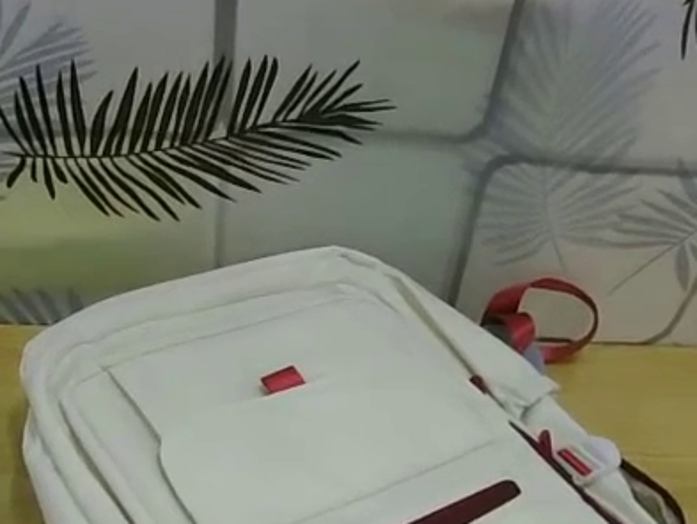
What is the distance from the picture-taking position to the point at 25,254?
0.696 meters

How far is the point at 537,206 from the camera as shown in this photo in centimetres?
69.6

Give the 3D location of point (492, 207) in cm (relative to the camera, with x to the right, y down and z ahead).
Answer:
(10.9, -4.6, 70.6)

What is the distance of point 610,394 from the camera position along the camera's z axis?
76.1 cm

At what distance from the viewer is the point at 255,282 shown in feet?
2.248

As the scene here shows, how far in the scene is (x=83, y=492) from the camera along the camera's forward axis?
505mm

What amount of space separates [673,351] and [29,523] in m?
0.546

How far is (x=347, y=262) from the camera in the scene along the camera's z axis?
28.20 inches

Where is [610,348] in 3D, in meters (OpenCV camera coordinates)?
(0.225, 0.083, 0.799)

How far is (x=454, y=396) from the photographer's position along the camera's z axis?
2.005ft

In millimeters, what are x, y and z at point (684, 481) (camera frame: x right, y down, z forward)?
(245, 177, 678)

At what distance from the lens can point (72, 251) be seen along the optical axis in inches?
27.62

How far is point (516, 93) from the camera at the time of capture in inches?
25.32
